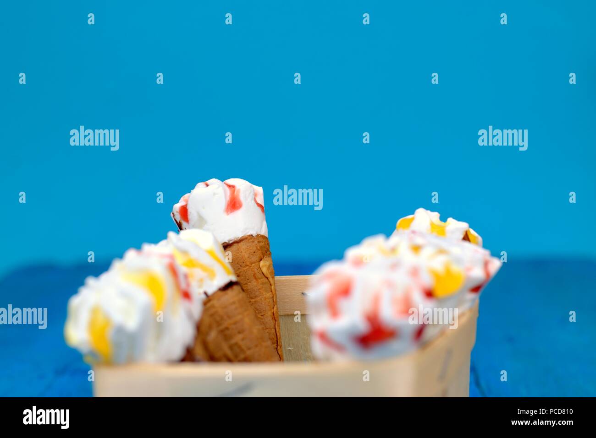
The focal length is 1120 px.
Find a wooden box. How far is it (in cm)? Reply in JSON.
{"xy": [301, 370], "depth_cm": 49.4}
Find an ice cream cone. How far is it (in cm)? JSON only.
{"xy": [238, 240], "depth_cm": 69.6}
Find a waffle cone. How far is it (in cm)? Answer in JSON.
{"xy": [258, 282], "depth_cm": 69.0}
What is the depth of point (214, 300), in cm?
58.3
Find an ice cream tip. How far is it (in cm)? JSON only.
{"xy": [223, 209], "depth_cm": 69.8}
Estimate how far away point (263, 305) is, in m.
0.69
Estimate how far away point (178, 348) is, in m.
0.52
